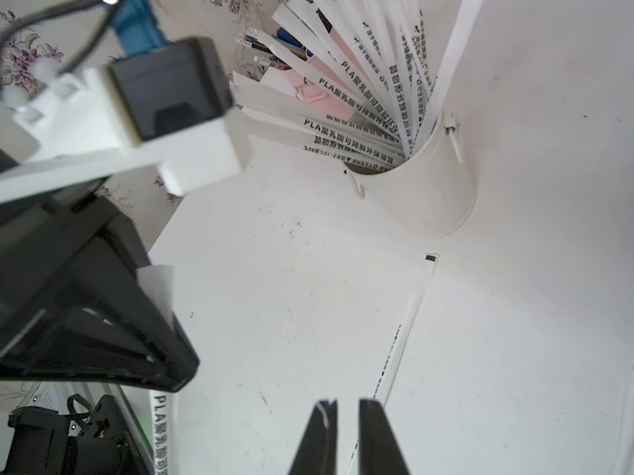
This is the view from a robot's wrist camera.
Compute the distance from the fingertips to the white cup at pixel 425,192. Answer in cm. Digits only.
24.0
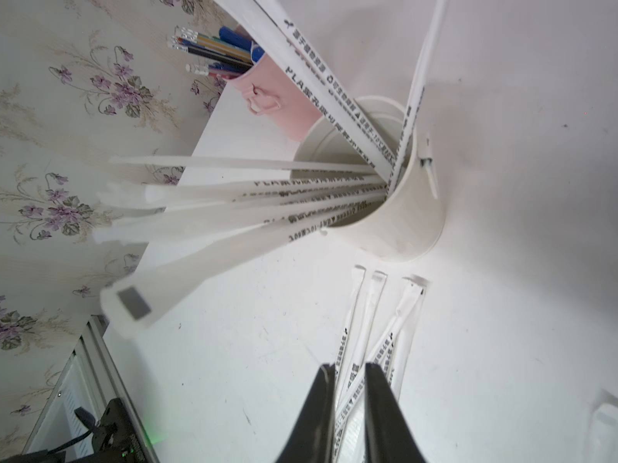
Compute the distance from the fingertips to the pink case at pixel 268,89. Answer in cm. Digits only.
28.9
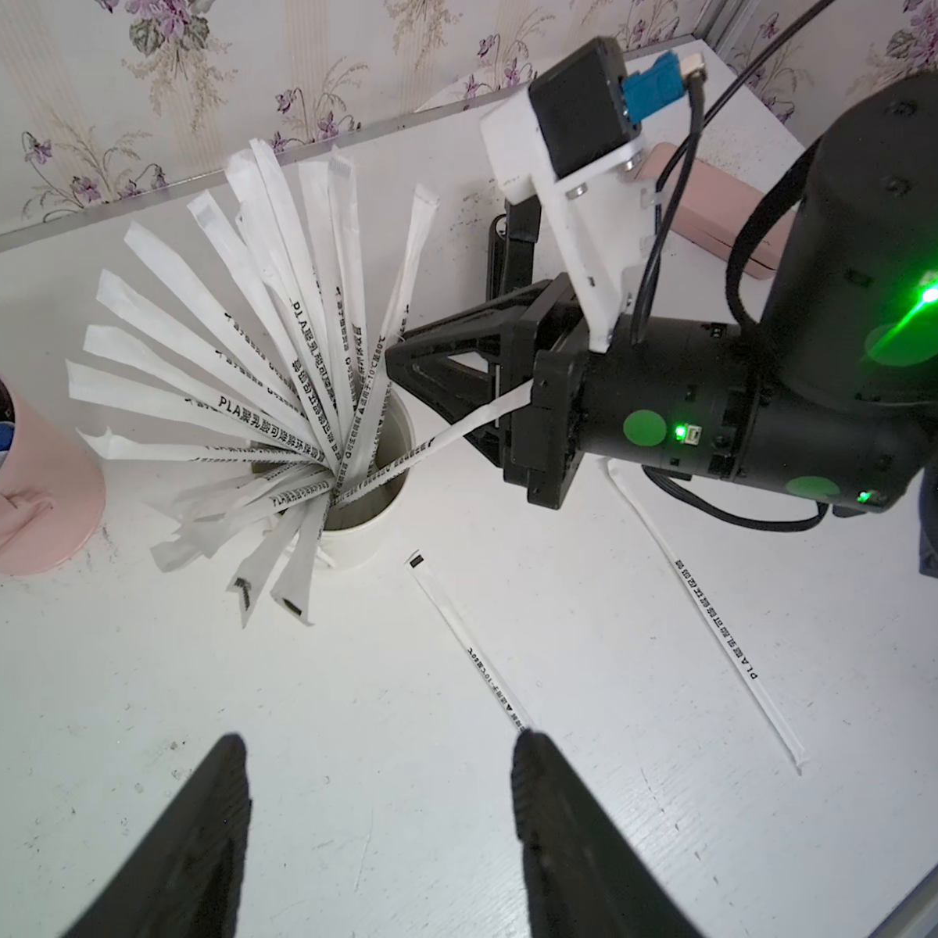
Compute the distance from the fingertips to the pink pen cup at pixel 21,529. Answer in cm. Digits only.
29.3
